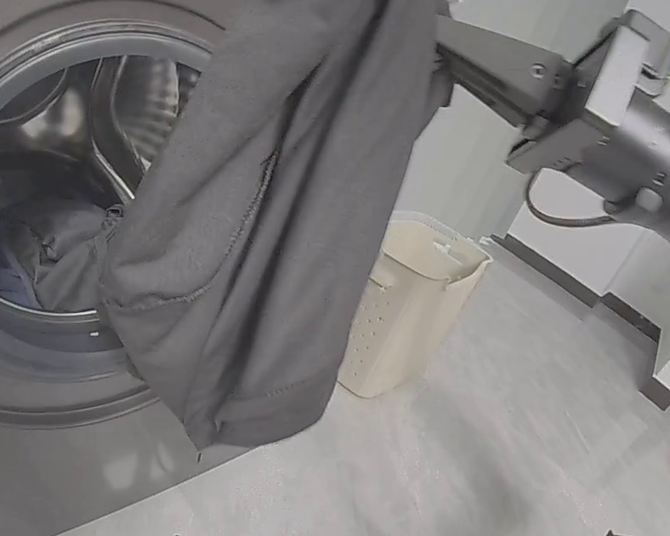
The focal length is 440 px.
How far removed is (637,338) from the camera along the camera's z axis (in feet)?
7.187

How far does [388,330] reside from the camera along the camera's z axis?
2.898 ft

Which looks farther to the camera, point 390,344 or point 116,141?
point 390,344

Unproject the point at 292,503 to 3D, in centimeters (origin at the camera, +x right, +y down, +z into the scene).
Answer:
(-8.0, 39.5, 68.5)

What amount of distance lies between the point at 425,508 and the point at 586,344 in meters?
1.406

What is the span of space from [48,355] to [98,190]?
0.995ft

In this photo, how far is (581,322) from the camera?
201.8cm

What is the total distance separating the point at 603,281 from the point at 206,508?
2.446 m

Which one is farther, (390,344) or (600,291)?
(600,291)

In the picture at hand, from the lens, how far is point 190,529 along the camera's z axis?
1.918 ft

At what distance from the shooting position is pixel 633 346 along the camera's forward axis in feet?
6.653

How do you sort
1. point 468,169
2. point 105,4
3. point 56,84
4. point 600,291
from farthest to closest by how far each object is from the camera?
point 600,291 → point 468,169 → point 56,84 → point 105,4

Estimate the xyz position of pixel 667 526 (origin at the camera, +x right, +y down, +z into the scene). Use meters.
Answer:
(0.918, 0.703, 0.889)

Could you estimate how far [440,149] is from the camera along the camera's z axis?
160.8cm

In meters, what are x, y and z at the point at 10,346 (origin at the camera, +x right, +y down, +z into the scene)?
(-0.291, 0.062, 0.345)

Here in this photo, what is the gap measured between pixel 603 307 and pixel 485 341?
1476mm

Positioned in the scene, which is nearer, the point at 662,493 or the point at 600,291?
the point at 662,493

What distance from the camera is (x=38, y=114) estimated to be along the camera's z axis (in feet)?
1.624

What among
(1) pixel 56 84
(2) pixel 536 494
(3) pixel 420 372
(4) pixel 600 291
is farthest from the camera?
(4) pixel 600 291

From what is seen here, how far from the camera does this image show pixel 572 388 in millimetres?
1384

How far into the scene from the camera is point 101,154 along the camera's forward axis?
0.585 meters

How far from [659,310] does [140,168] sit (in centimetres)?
273.5

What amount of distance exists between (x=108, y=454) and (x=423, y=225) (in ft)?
3.039
